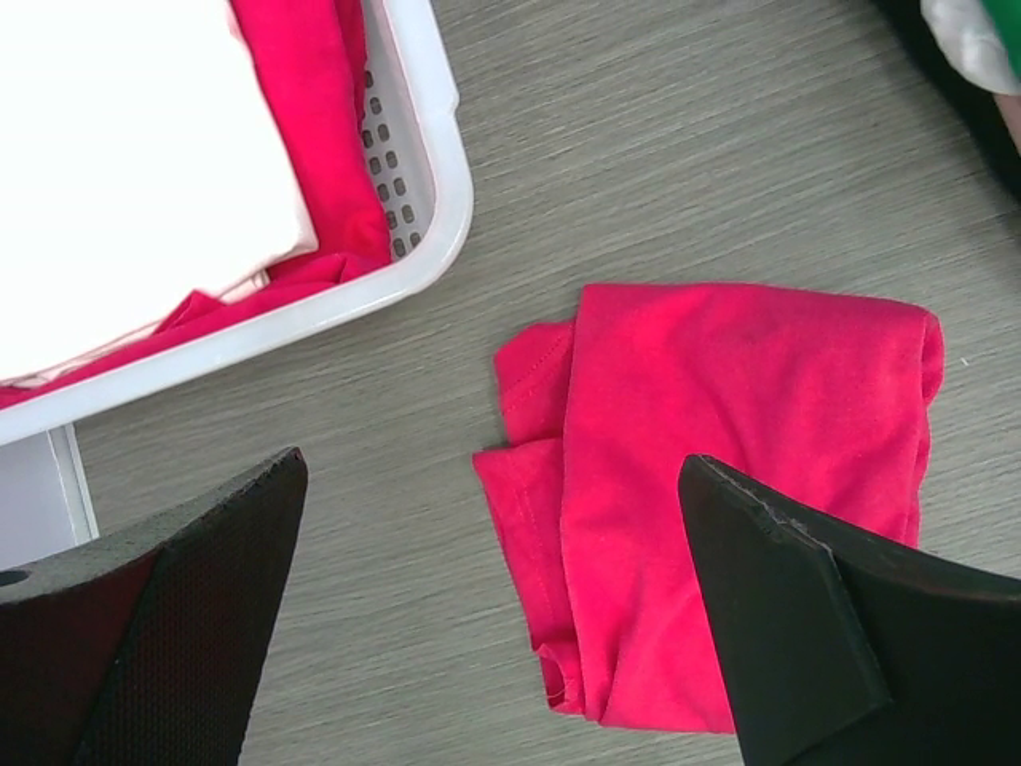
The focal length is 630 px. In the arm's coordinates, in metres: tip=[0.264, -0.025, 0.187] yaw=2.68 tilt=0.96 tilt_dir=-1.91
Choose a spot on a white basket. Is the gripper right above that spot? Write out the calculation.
White basket: pixel (441, 208)
Spot straight below the gripper: (557, 446)
Gap right in the picture ≈ -0.033 m
Gap up in the picture ≈ 0.087 m
Picture right, in the arm's axes = (cos(yaw), sin(yaw)) = (cos(2.68), sin(2.68)) = (-0.895, 0.445)
Picture up, in the arm's axes = (-sin(yaw), cos(yaw)) = (-0.445, -0.895)
Move = gap right × picture right + gap up × picture up = -0.033 × (-0.895, 0.445) + 0.087 × (-0.445, -0.895) = (-0.009, -0.093) m
New position = tip + move = (0.264, -0.025) + (-0.009, -0.093) = (0.255, -0.118) m
Distance to move = √((-0.009)² + (-0.093)²) = 0.093 m
Lined up (within 0.02 m)? 0.093 ≥ 0.02, so no
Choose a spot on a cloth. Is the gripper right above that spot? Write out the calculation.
Cloth: pixel (806, 390)
Spot straight below the gripper: (557, 446)
Gap right in the picture ≈ 0.105 m
Gap up in the picture ≈ 0.023 m
Picture right, in the arm's axes = (cos(yaw), sin(yaw)) = (cos(2.68), sin(2.68)) = (-0.895, 0.445)
Picture up, in the arm's axes = (-sin(yaw), cos(yaw)) = (-0.445, -0.895)
Move = gap right × picture right + gap up × picture up = 0.105 × (-0.895, 0.445) + 0.023 × (-0.445, -0.895) = (-0.104, 0.026) m
New position = tip + move = (0.264, -0.025) + (-0.104, 0.026) = (0.160, 0.001) m
Distance to move = √((-0.104)² + 0.026²) = 0.107 m
Lined up (within 0.02 m)? 0.107 ≥ 0.02, so no
